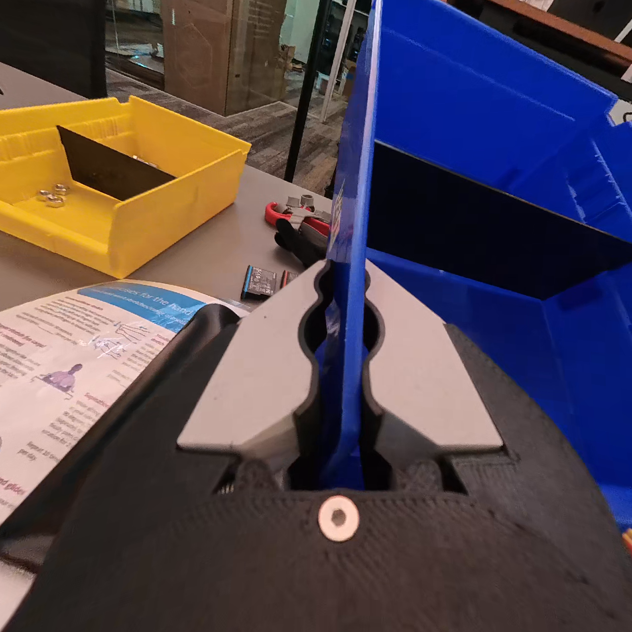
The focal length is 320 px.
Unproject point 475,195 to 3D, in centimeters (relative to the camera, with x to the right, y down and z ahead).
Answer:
(8.9, -6.7, 16.7)

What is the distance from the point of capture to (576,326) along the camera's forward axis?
220 mm

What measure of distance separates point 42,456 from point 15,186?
1.227 feet

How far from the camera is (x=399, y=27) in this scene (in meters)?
0.207

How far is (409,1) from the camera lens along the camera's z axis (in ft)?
0.634

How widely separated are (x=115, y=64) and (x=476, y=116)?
12.893 ft

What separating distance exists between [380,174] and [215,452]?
0.151 m

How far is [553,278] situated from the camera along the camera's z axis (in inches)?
8.74

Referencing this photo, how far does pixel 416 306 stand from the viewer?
0.326 ft

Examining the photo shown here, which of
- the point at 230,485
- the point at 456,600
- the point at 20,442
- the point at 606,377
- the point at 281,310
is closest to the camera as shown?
the point at 456,600

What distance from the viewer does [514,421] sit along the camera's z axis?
0.066 metres

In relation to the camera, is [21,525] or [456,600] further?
[21,525]

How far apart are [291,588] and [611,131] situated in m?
0.347

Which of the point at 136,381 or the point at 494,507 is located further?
the point at 136,381

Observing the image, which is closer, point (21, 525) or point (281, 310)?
point (281, 310)

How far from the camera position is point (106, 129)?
1.645 ft

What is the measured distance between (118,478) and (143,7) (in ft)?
20.371

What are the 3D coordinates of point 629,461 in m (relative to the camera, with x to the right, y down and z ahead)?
(0.182, 0.083, 0.178)

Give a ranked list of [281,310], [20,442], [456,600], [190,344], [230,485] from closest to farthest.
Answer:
[456,600] < [230,485] < [281,310] < [20,442] < [190,344]

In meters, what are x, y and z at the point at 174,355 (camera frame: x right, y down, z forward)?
(-0.113, 0.030, 0.278)

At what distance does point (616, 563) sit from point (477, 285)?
21.5 cm

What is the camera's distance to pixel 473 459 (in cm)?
6.1

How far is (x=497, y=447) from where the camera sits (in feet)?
0.204
